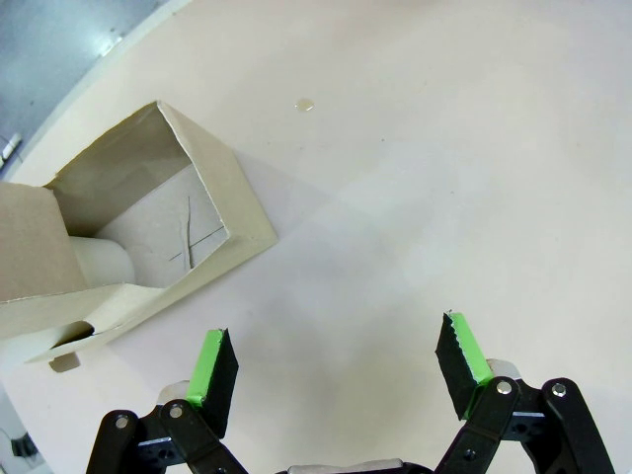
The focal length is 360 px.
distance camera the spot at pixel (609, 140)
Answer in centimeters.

about 21.5cm

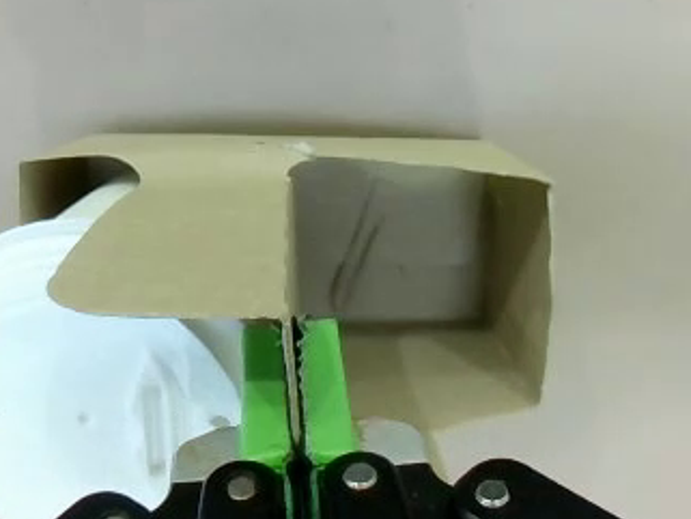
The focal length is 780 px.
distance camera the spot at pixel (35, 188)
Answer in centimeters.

about 33.3cm

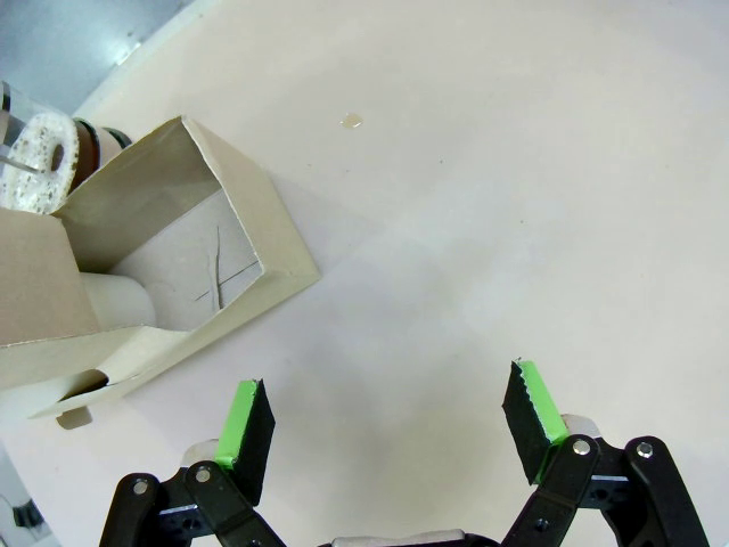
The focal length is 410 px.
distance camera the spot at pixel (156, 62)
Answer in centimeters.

about 27.3cm

